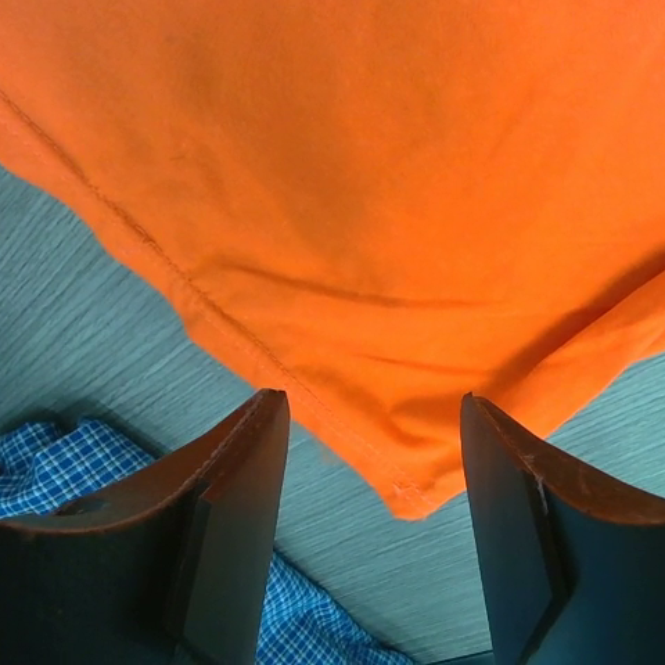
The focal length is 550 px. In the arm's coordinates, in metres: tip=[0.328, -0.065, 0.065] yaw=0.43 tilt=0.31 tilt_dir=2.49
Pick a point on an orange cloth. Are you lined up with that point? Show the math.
Orange cloth: pixel (401, 207)
Spot straight below the gripper: (395, 305)
Error right in the image ~ 0.000 m
Error up in the image ~ 0.036 m
Image right, in the arm's axes = (cos(yaw), sin(yaw)) = (cos(0.43), sin(0.43)) = (0.909, 0.417)
Image up, in the arm's axes = (-sin(yaw), cos(yaw)) = (-0.417, 0.909)
Move = error right * image right + error up * image up = 0.000 * (0.909, 0.417) + 0.036 * (-0.417, 0.909) = (-0.015, 0.033) m
Target = tip + move = (0.328, -0.065) + (-0.015, 0.033) = (0.313, -0.032) m
Length of the move = sqrt((-0.015)**2 + 0.033**2) = 0.036 m
Lined up (within 0.02 m)? 0.036 >= 0.02, so no
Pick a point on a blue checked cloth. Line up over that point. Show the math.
Blue checked cloth: pixel (38, 467)
Spot straight below the gripper: (395, 305)
Error right in the image ~ -0.143 m
Error up in the image ~ -0.072 m
Image right, in the arm's axes = (cos(yaw), sin(yaw)) = (cos(0.43), sin(0.43)) = (0.909, 0.417)
Image up, in the arm's axes = (-sin(yaw), cos(yaw)) = (-0.417, 0.909)
Move = error right * image right + error up * image up = -0.143 * (0.909, 0.417) + (-0.072) * (-0.417, 0.909) = (-0.100, -0.125) m
Target = tip + move = (0.328, -0.065) + (-0.100, -0.125) = (0.228, -0.190) m
Length of the move = sqrt((-0.100)**2 + (-0.125)**2) = 0.160 m
Lined up before the move (within 0.02 m)? 0.160 >= 0.02, so no
